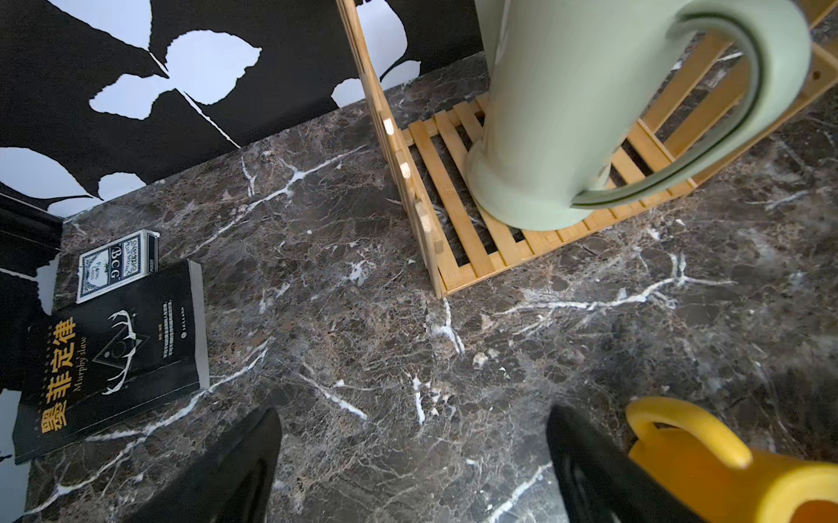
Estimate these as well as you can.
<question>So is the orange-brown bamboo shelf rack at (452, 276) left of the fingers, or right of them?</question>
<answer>right</answer>
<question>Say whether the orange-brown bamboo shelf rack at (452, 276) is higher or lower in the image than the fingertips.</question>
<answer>higher</answer>
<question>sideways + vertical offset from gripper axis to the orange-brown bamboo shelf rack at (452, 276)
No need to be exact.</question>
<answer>2 in right and 3 in down</answer>
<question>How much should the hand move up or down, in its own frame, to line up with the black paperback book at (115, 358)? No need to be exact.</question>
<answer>6 in down</answer>
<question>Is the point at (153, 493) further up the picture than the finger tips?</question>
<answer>no</answer>
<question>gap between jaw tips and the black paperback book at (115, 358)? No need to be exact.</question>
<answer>about 16 in</answer>
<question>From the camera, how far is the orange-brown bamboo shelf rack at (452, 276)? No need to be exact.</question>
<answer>about 12 in</answer>
